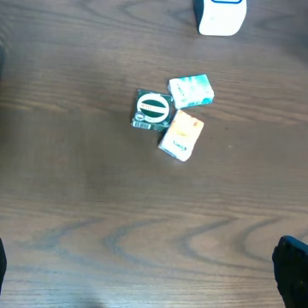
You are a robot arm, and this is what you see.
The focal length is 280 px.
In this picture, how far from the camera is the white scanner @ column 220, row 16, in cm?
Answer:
55.2 cm
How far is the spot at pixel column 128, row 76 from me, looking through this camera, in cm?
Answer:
52.0 cm
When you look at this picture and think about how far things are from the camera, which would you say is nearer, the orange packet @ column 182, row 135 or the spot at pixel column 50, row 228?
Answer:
the spot at pixel column 50, row 228
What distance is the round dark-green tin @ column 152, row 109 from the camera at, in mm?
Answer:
479 mm
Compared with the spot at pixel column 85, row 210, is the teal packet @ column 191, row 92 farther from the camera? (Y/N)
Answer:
Y
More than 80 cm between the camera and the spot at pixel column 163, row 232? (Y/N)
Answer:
N
